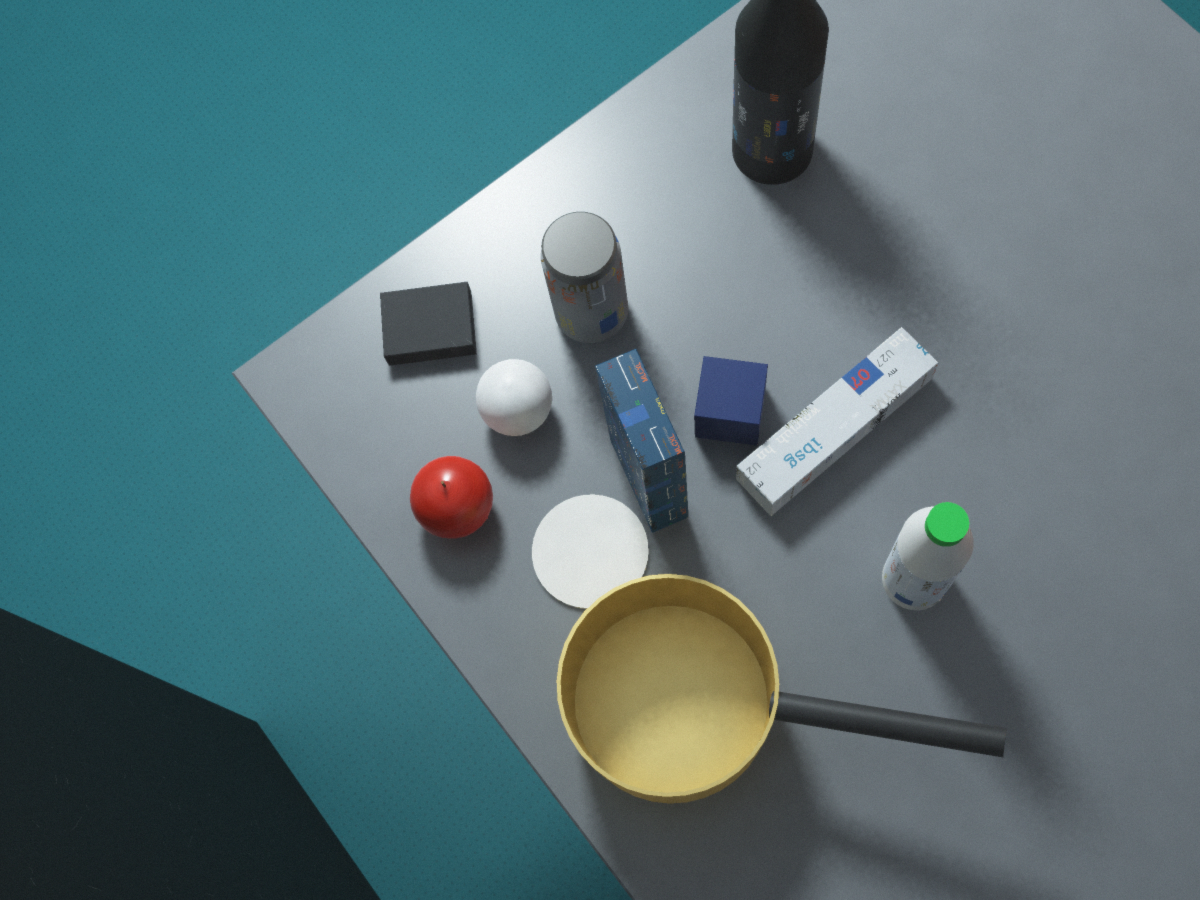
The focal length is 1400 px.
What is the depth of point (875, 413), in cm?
118.5
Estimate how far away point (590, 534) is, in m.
1.21
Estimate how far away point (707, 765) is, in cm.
113.5
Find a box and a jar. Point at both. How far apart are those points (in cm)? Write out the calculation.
Box: at (644, 440), depth ≈ 104.5 cm
Jar: at (585, 276), depth ≈ 114.1 cm
Difference in the image plane ≈ 14.2 cm
Depth difference = 114.1 − 104.5 = 9.6 cm
Total distance = √(difference in the image plane² + depth difference²) = √(14.2² + 9.6²) = 17.1 cm
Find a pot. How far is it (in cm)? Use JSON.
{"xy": [701, 693], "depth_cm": 115.4}
